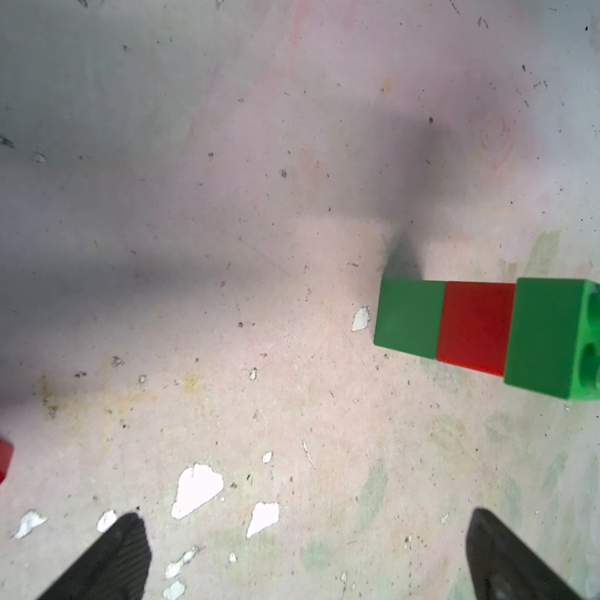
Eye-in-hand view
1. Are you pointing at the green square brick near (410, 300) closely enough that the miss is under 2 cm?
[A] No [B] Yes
A
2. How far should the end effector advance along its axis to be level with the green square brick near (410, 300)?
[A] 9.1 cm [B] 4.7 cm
A
